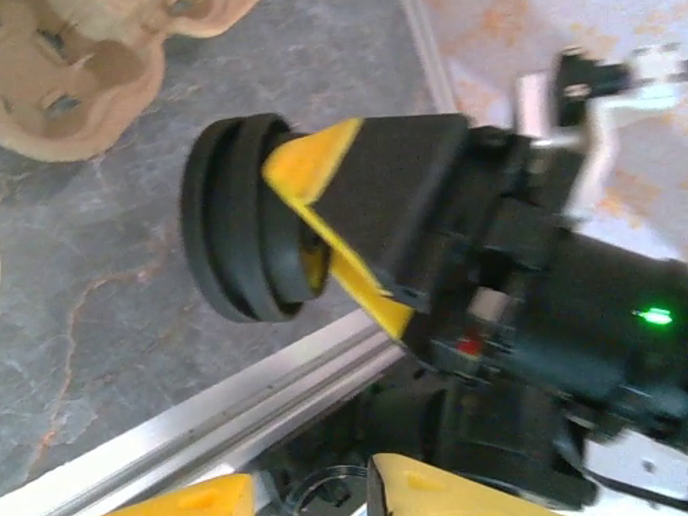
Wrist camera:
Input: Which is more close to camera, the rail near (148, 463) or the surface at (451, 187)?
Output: The surface at (451, 187)
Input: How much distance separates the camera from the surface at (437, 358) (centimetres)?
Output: About 19.8 centimetres
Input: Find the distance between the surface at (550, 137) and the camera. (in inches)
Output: About 8.3 inches
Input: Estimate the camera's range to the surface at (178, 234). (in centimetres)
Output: About 31.1 centimetres
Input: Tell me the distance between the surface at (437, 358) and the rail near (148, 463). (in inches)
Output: About 6.8 inches
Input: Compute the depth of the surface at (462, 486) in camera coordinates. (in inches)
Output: About 3.1 inches
